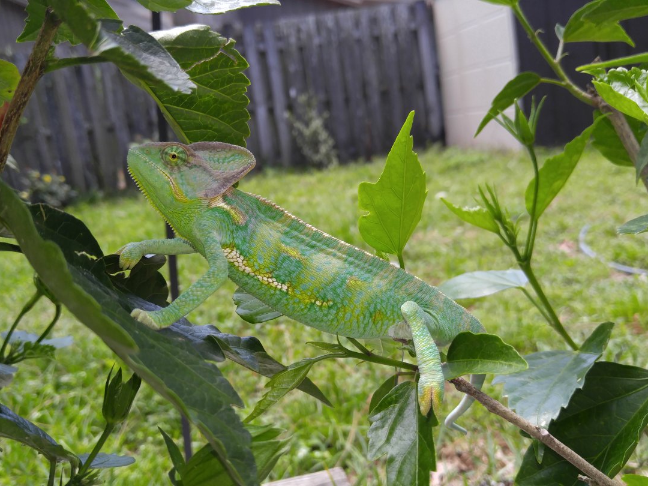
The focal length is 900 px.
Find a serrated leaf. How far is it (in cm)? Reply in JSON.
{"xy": [111, 315], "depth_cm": 31.7}
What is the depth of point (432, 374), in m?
0.406
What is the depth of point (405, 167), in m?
0.399
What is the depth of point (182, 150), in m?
0.427
